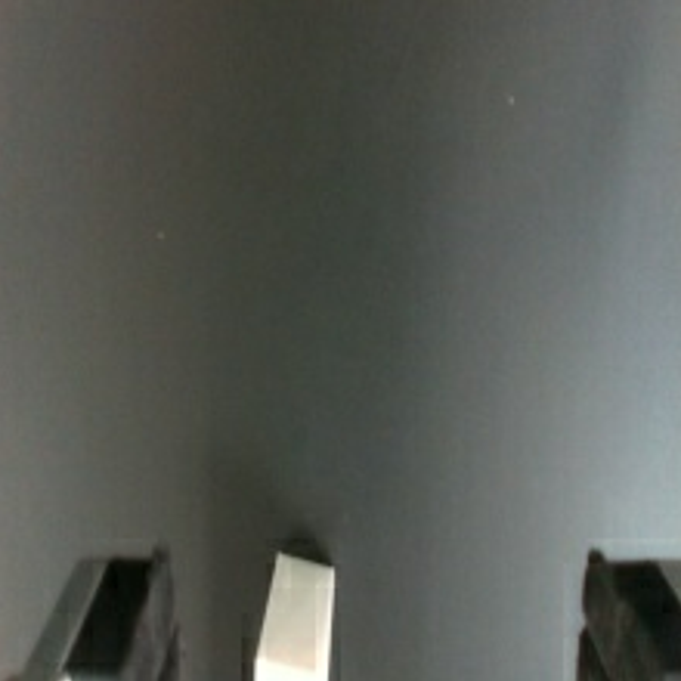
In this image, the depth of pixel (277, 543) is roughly seven inches.
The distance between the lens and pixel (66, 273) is six inches.
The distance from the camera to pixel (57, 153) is six inches.
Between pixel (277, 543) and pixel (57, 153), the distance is four inches.
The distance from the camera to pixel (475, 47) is five inches.
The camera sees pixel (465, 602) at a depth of seven inches.
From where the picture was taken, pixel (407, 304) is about six inches away.
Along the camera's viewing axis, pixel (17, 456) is seven inches out.
